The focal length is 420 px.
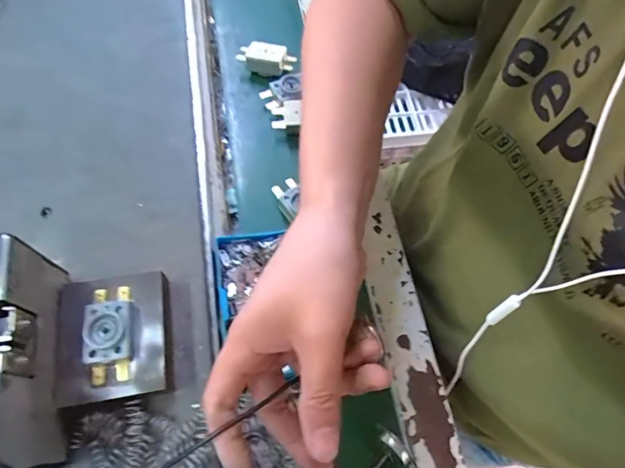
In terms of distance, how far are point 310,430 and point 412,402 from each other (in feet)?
0.47

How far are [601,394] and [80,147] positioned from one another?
0.42 meters

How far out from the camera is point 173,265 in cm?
31.8

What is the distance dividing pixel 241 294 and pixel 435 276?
0.17 meters

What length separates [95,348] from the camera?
10.10 inches

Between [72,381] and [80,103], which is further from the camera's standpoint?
[80,103]

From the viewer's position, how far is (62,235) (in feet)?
1.05

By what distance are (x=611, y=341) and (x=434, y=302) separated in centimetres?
14.8

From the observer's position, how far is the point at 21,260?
0.822 feet

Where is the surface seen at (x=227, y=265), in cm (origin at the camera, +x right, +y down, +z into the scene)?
(-6.8, 2.5, 33.4)

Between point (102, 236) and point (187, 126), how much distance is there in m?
0.12

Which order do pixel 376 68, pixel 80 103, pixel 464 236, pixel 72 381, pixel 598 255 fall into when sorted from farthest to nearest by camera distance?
pixel 80 103
pixel 464 236
pixel 376 68
pixel 72 381
pixel 598 255

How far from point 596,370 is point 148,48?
17.09 inches

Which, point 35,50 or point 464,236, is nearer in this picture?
point 464,236

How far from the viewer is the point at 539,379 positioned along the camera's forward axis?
28.1cm

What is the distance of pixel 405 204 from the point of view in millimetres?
426

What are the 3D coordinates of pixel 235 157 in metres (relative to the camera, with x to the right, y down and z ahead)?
(-0.076, -0.076, 0.413)

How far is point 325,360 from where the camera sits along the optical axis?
19.9cm

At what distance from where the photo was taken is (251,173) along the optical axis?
39.6 cm

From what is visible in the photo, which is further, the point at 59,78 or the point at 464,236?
the point at 59,78

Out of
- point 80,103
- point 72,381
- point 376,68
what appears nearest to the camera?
point 72,381

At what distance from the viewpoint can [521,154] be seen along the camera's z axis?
27.8 centimetres

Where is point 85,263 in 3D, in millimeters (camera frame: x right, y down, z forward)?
(-172, 22, 313)
